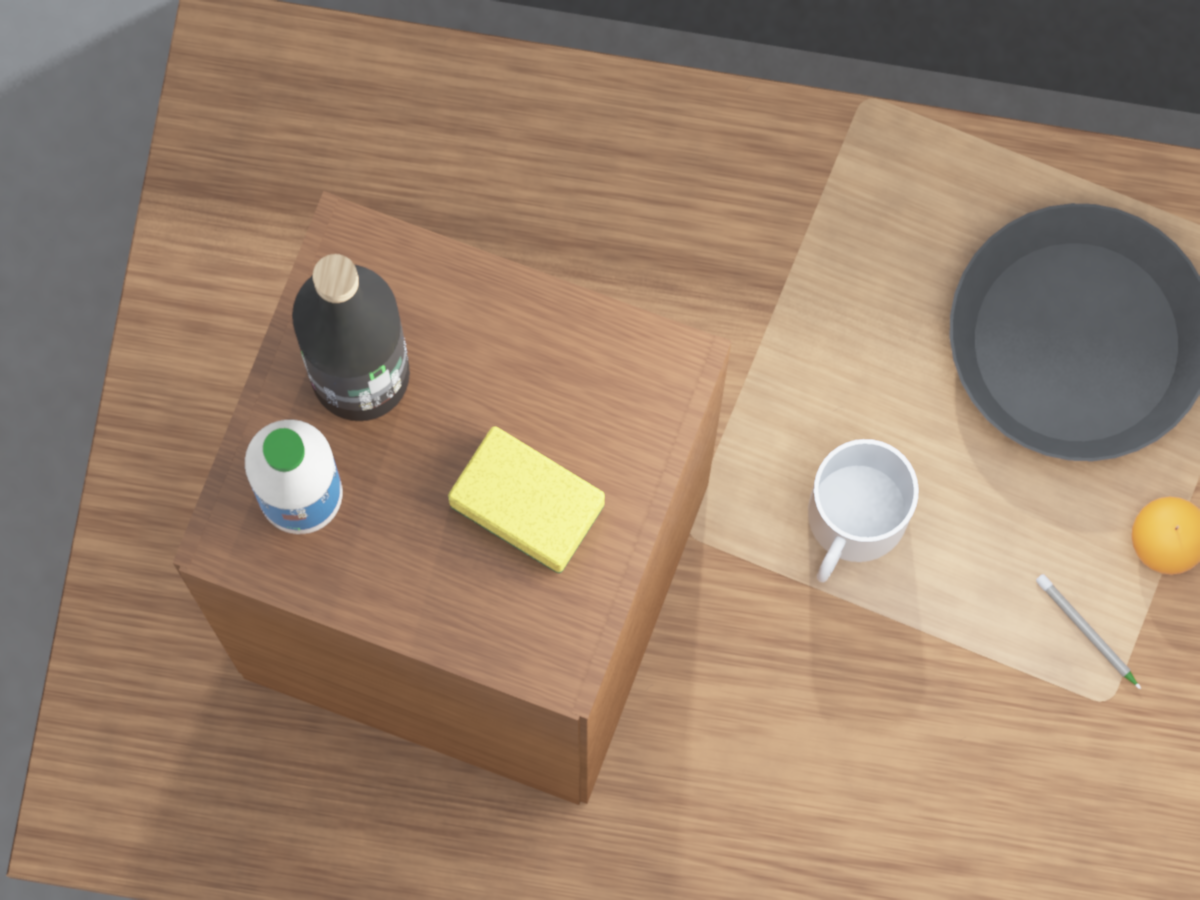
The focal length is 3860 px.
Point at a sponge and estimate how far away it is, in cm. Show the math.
Location: (526, 500)
Edges: (468, 464), (584, 535)
Size in pixels = sqrt((584 - 468)^2 + (535 - 464)^2) = 136 px
Actual size ≈ 10.2 cm
Distance = focal length * actual size / size in pixels = 3860 * 10.2 / 136 = 289.5 cm
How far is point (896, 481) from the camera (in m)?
3.487
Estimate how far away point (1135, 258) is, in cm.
353.9
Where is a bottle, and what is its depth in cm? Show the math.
Location: (351, 339)
Edges: (300, 350), (400, 325)
Size in pixels = sqrt((400 - 300)^2 + (350 - 325)^2) = 103 px
Actual size ≈ 7.3 cm
Distance = focal length * actual size / size in pixels = 3860 * 7.3 / 103 = 273.6 cm
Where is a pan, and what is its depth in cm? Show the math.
Location: (1079, 332)
Edges: (1075, 203), (1075, 460)
Size in pixels = 460 - 203 = 257 px
Actual size ≈ 23.7 cm
Distance = focal length * actual size / size in pixels = 3860 * 23.7 / 257 = 356.0 cm
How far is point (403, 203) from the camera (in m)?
3.557
